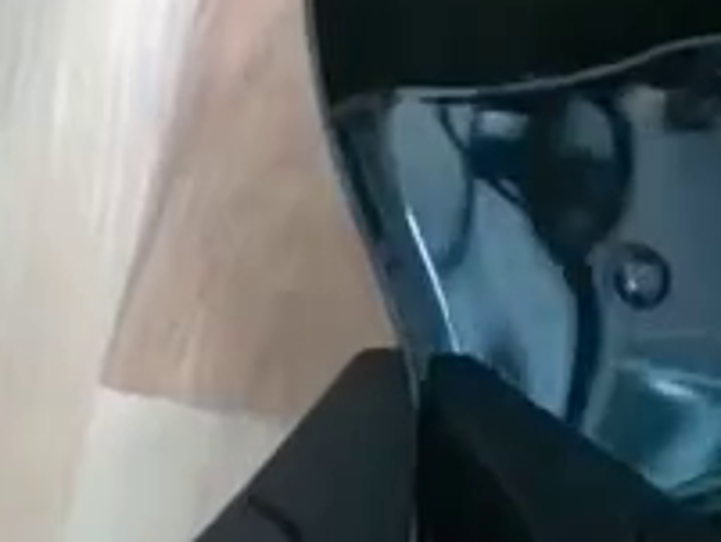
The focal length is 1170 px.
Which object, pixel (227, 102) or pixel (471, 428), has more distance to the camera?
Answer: Pixel (227, 102).
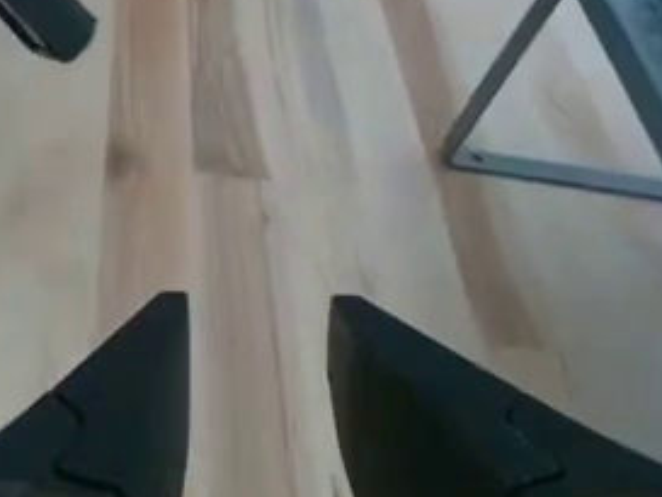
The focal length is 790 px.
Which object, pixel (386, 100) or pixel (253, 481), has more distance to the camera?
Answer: Pixel (386, 100).
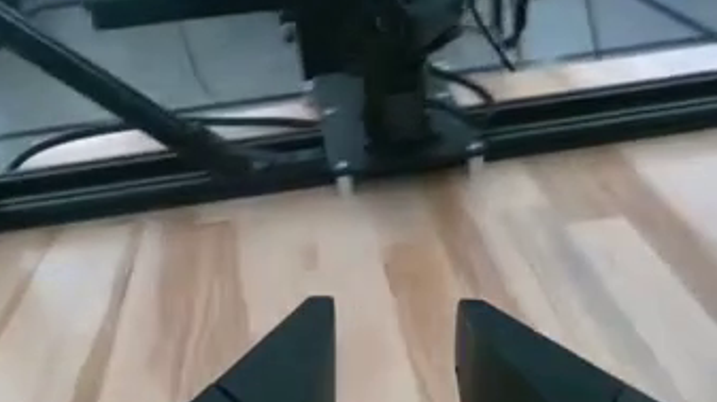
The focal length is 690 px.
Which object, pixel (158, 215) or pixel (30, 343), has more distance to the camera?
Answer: Pixel (158, 215).
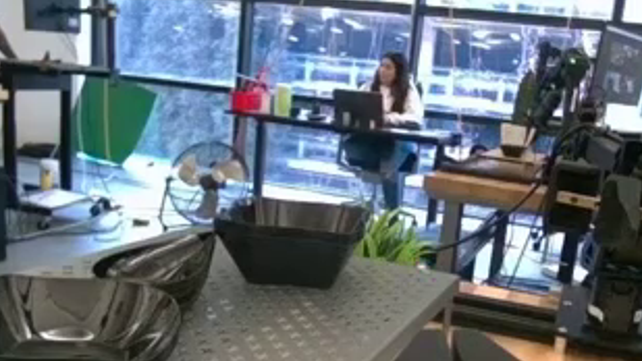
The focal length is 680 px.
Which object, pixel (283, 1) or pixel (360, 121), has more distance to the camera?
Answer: Pixel (283, 1).
